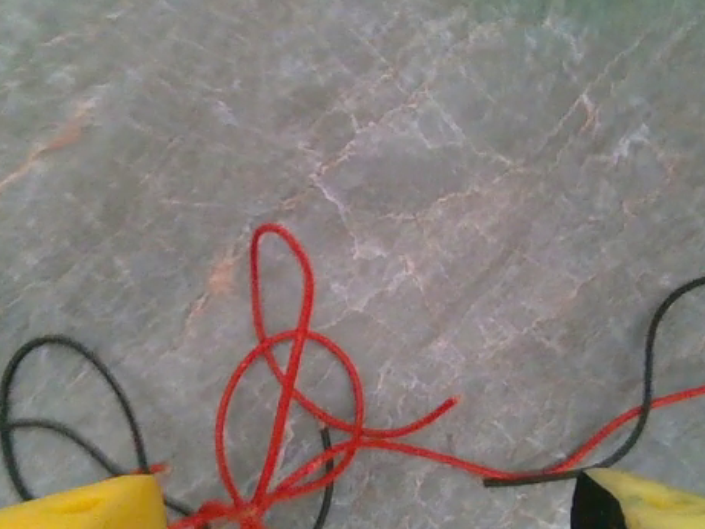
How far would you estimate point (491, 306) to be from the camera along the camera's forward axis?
272 mm

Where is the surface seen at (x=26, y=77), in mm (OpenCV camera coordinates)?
(-154, -88, 285)

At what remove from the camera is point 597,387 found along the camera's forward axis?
265mm

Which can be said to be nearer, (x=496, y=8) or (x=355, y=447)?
(x=355, y=447)

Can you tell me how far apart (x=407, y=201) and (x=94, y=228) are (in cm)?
14.3

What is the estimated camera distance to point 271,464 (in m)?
0.247

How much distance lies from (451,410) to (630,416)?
7.9 cm

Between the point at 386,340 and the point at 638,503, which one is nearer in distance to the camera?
the point at 638,503

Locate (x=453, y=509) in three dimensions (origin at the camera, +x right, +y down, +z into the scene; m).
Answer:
(0.043, 0.104, 0.250)

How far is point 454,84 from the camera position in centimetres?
29.6

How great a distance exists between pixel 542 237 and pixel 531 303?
0.105 ft

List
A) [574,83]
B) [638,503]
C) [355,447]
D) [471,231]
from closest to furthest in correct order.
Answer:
[638,503], [355,447], [471,231], [574,83]

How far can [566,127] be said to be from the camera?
294mm

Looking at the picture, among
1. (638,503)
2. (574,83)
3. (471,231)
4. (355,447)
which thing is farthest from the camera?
(574,83)

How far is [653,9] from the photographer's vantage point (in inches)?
12.29

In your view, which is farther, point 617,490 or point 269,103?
point 269,103

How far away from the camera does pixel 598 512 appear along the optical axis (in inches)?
3.16

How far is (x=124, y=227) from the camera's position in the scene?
271mm

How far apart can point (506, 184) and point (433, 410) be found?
0.365 feet

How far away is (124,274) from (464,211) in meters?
0.156

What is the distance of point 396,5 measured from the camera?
304mm

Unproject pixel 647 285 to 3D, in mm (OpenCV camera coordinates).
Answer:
(137, 10, 278)

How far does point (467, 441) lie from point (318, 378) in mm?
69
